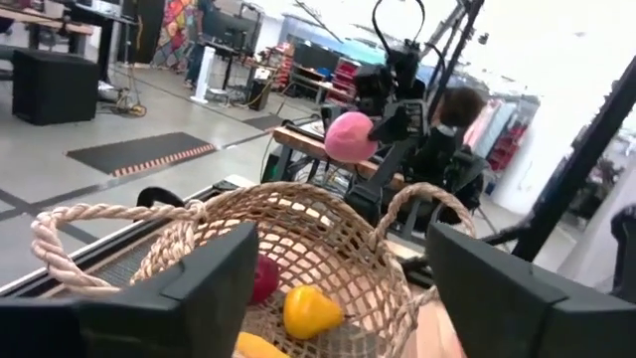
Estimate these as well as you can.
Q: depth from camera for the red fruit near (265,278)
Give it in mm.
A: I'd say 497 millimeters.
Q: lateral offset of the red fruit near (265,278) from the gripper fingers in mm?
A: Maybe 95 millimeters to the left.
